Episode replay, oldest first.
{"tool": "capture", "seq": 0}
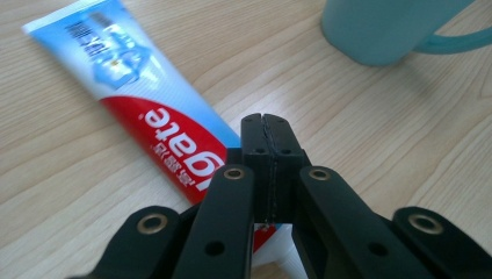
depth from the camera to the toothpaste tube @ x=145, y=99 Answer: 4.8 inches
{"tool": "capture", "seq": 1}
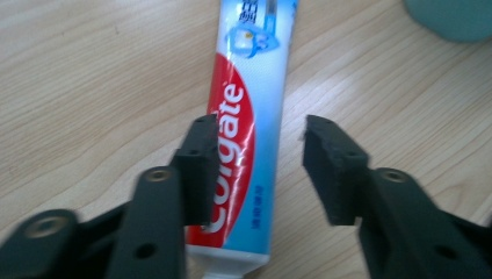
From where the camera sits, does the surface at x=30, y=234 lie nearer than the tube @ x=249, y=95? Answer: yes
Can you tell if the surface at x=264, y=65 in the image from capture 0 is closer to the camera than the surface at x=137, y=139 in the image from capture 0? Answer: no
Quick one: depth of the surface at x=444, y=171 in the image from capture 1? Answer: 5.9 inches
